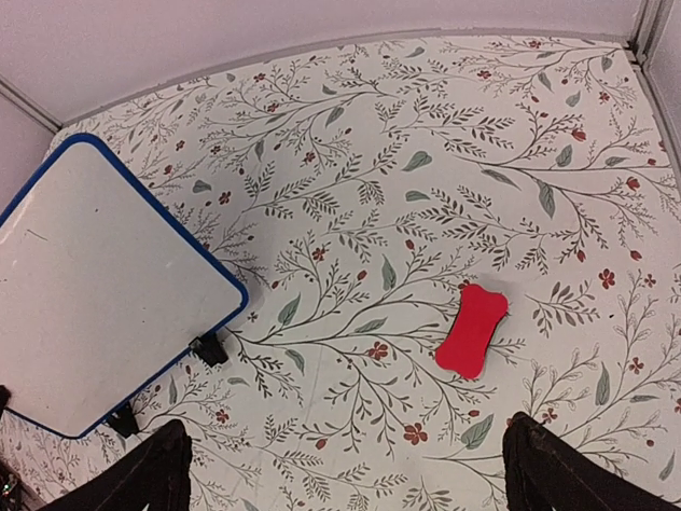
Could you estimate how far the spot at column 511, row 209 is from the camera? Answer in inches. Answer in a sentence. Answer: The depth of the spot at column 511, row 209 is 11.9 in.
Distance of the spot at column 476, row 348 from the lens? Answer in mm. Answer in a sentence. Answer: The spot at column 476, row 348 lies at roughly 256 mm from the camera.
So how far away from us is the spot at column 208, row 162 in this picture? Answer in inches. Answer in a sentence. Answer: The range from the camera to the spot at column 208, row 162 is 17.1 in.
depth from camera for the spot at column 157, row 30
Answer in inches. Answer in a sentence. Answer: The distance between the lens and the spot at column 157, row 30 is 18.0 in.
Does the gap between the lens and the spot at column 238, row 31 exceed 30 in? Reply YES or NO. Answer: NO
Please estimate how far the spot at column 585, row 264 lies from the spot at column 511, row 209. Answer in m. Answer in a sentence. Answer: Measured point to point, the spot at column 585, row 264 and the spot at column 511, row 209 are 0.083 m apart.
